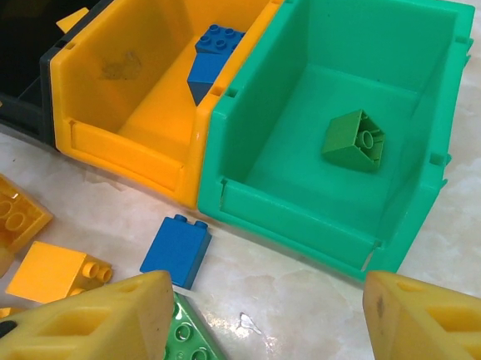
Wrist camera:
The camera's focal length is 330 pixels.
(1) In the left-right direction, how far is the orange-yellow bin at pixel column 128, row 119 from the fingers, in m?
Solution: left: 0.118 m
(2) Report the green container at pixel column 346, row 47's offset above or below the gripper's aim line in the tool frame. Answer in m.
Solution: up: 0.042 m
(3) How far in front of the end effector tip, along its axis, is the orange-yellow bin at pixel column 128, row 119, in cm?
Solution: around 20.0 cm
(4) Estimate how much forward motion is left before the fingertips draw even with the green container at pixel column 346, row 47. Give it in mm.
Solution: around 209 mm
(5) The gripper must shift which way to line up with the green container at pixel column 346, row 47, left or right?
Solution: right
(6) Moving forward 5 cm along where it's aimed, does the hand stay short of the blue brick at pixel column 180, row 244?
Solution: yes
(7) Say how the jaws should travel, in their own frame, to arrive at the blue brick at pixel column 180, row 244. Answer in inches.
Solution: left: 2.2 in, down: 2.6 in and forward: 3.9 in
